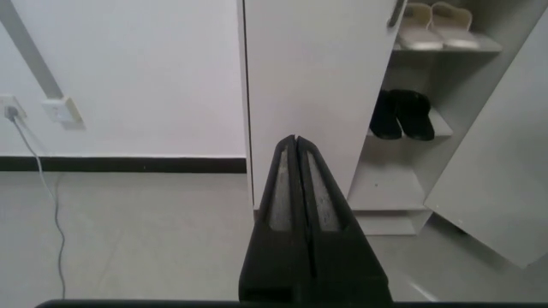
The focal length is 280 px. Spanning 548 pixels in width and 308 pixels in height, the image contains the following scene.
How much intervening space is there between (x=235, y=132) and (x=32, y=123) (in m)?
0.68

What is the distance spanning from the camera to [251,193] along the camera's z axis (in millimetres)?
742

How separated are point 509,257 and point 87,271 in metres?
1.15

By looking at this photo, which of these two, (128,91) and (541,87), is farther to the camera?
(128,91)

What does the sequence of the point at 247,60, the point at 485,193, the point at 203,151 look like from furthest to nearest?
the point at 203,151, the point at 485,193, the point at 247,60

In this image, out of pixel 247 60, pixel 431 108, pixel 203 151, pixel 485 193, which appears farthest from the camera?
pixel 203 151

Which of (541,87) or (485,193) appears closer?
(541,87)

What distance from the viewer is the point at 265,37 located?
0.47m

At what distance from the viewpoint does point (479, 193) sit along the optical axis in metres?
0.68

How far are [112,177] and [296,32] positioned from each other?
930mm

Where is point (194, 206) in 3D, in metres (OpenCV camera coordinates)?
(-0.273, 0.174, 0.987)

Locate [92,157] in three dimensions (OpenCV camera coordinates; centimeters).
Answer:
(-66.8, 0.3, 103.3)

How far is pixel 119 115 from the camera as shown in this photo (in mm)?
923

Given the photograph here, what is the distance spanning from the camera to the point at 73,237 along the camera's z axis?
89.8 centimetres

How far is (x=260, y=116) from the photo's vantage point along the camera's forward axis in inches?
22.86

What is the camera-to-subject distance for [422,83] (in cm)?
85.6

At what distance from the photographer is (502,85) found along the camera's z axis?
0.55m

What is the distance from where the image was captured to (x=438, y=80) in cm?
78.3

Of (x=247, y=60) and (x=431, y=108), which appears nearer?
(x=247, y=60)

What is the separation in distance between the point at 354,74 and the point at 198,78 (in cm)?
49.4

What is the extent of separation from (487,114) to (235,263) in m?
0.75

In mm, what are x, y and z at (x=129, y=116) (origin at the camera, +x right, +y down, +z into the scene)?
(-473, -134, 927)

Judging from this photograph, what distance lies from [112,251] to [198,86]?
0.58 m
